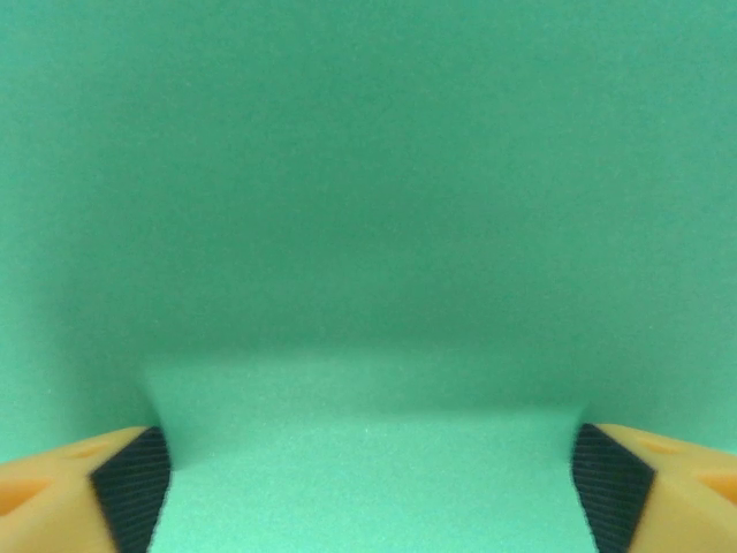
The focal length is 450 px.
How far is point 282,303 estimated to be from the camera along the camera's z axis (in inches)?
3.19

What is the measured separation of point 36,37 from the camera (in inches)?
2.55

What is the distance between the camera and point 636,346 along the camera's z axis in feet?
0.278

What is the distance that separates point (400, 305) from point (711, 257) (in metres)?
0.055

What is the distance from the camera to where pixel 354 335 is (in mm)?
84

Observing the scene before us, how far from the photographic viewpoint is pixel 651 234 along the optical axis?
77 mm

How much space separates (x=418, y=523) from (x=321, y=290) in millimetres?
61

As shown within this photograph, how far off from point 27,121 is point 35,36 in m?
0.012

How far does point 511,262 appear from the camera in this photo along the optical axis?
7.8 centimetres

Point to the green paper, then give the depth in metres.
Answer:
(369, 209), 0.075 metres

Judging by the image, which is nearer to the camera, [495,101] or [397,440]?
[495,101]

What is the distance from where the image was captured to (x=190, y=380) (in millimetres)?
87

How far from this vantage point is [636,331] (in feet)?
0.274

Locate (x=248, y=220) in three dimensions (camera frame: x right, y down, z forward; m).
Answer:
(-0.019, -0.010, 0.075)

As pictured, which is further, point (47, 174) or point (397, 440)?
point (397, 440)

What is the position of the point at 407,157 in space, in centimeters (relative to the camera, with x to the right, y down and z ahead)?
(0.7, -1.9, 7.2)
